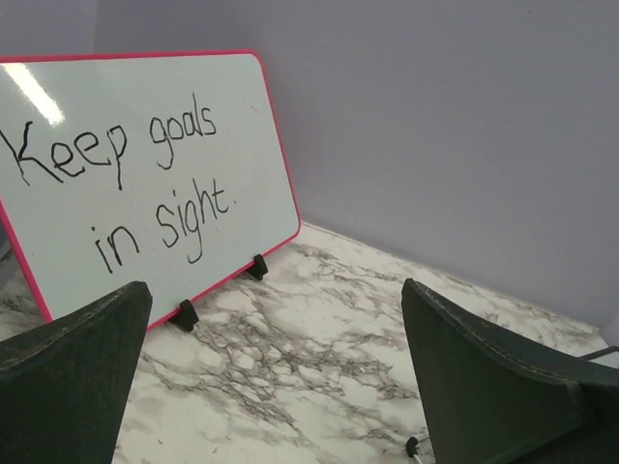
1. State the lateral offset of the whiteboard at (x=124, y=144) with respect to the gripper tips.
A: left: 177 millimetres B: right: 177 millimetres
A
2. How much farther forward along the gripper's axis is the whiteboard than the fingertips?
A: 508 millimetres B: 290 millimetres
B
